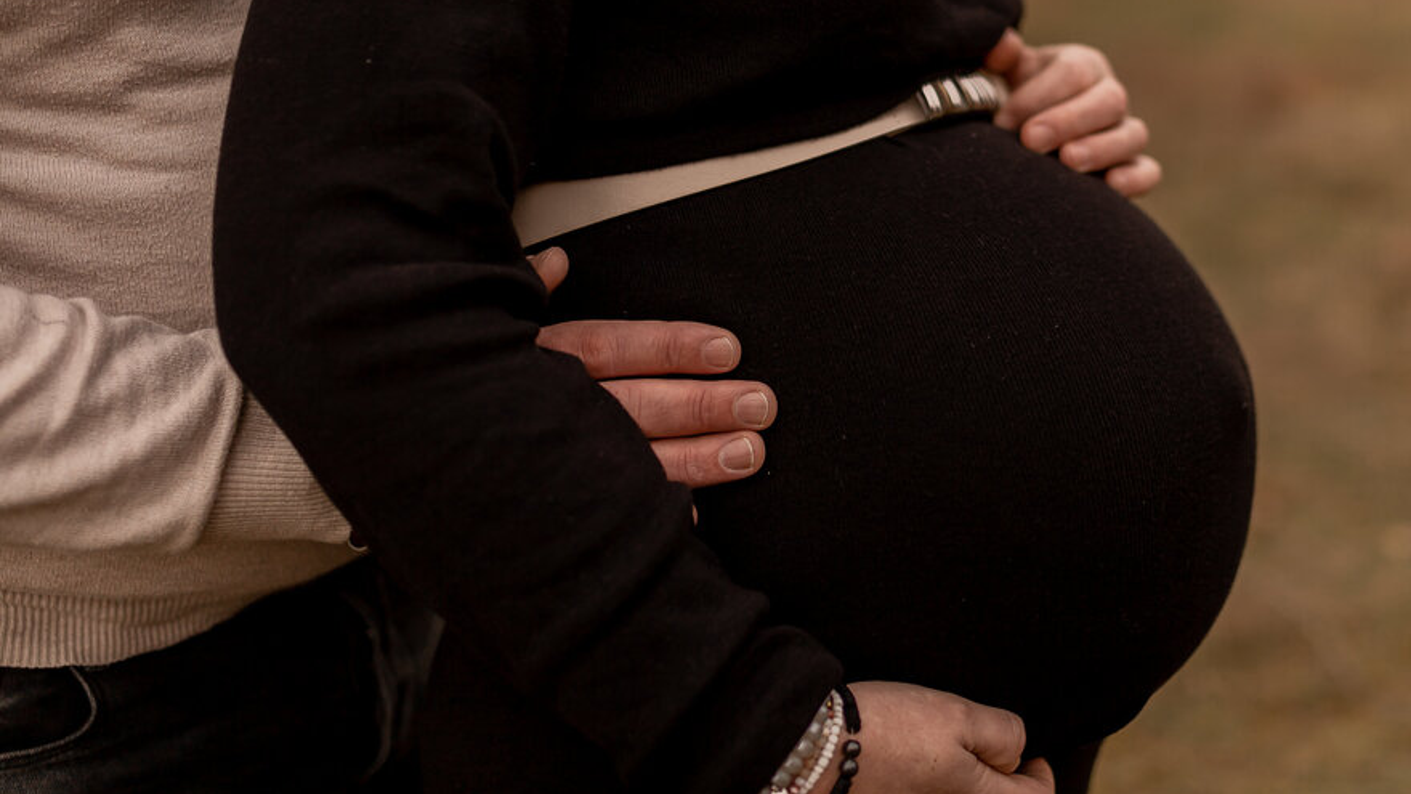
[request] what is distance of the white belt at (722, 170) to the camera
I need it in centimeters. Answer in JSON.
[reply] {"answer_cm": 82.4}
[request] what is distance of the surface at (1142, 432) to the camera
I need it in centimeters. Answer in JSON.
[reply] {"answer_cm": 85.7}
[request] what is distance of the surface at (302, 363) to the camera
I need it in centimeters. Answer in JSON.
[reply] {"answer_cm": 69.5}
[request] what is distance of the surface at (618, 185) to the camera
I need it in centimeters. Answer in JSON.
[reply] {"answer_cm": 82.2}
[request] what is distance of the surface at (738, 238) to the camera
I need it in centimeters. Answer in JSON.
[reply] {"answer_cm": 82.4}
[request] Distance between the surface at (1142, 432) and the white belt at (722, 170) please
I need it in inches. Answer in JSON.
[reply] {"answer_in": 8.3}
